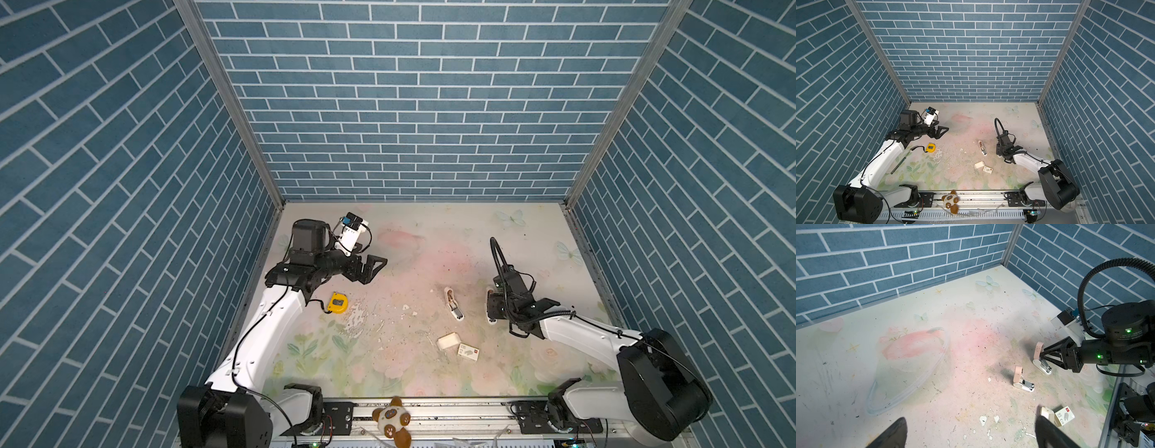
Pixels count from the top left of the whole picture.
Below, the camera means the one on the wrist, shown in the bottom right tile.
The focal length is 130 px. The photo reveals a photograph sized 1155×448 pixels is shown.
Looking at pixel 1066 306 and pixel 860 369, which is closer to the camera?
pixel 860 369

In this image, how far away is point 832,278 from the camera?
335 millimetres

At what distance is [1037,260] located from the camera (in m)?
0.71

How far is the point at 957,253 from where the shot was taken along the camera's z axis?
0.57m

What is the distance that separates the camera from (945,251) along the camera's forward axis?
1.710ft

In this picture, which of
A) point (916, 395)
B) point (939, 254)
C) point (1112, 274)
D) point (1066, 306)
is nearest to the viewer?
point (916, 395)

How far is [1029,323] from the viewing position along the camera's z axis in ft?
1.82

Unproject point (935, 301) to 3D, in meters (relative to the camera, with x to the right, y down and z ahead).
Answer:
(-0.150, -0.115, 0.488)

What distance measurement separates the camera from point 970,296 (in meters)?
0.56

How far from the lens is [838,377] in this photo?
0.911ft

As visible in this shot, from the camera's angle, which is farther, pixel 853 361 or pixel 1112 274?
pixel 1112 274

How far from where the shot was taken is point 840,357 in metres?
0.30

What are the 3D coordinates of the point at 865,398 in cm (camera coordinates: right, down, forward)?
(-24.3, 12.8, 26.9)

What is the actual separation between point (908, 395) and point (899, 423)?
9.84 inches

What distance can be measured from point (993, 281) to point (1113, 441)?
67.3 centimetres

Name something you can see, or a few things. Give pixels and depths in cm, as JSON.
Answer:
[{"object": "pink lid", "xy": [1038, 348], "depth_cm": 42.1}]

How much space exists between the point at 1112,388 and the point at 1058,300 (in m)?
0.42

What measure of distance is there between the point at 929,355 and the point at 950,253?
1.314 feet
